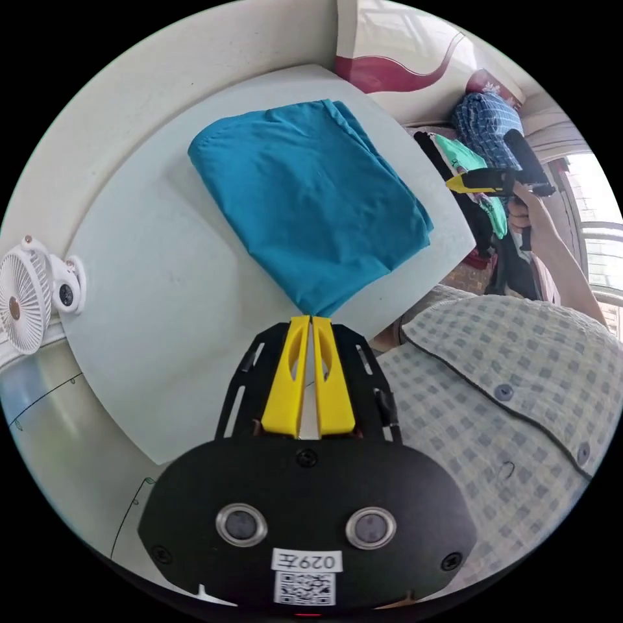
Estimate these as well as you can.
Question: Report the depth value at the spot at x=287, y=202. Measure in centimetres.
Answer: Depth: 22.7 cm.

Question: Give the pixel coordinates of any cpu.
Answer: This photo doesn't show any cpu.

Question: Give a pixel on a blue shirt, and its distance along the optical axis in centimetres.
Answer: x=311, y=200, 22.7 cm

